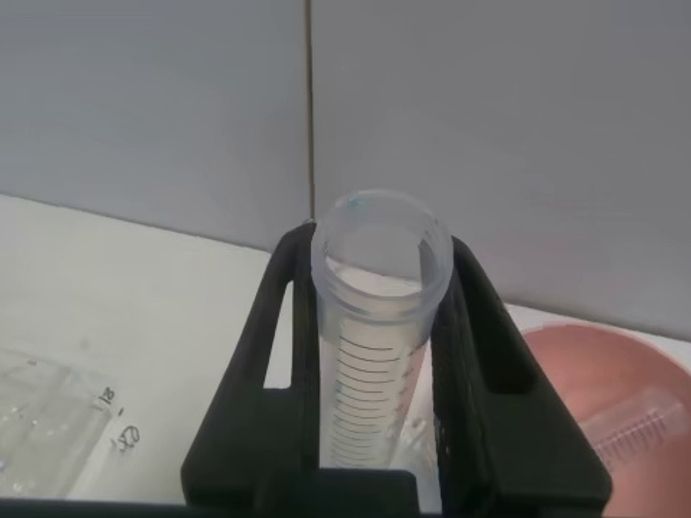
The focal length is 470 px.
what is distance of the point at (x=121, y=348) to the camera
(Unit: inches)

14.6

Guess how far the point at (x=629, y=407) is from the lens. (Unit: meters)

0.311

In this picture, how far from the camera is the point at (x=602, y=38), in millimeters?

240

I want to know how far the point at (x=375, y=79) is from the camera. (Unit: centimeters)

28.7

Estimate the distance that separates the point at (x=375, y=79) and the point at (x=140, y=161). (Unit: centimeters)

22.3

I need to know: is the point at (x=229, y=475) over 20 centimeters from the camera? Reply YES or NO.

NO

